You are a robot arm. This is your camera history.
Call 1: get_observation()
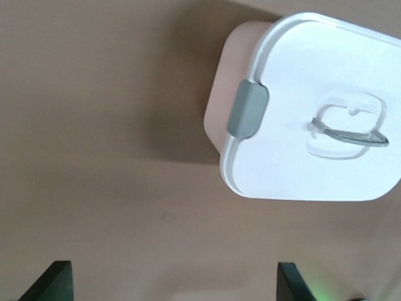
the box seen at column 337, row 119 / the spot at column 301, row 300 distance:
37cm.
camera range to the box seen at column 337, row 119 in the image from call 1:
45cm.
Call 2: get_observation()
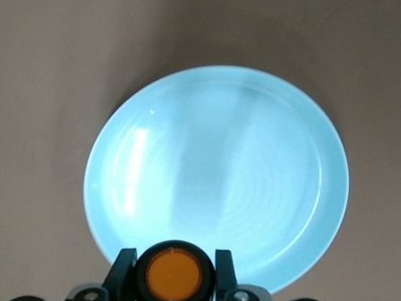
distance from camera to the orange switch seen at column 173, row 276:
13cm.
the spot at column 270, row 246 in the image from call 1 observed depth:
75cm.
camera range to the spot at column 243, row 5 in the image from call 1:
49cm.
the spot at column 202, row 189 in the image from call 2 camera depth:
25cm.
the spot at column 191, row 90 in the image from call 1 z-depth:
52cm.
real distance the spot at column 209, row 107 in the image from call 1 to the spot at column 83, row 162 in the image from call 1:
21cm.
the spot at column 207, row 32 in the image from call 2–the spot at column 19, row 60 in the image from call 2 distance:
12cm.
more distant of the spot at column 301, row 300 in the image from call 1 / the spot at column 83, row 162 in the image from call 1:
The spot at column 83, row 162 in the image from call 1.
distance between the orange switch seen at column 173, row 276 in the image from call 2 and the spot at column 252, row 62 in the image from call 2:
15cm.
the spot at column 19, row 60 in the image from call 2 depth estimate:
22cm.
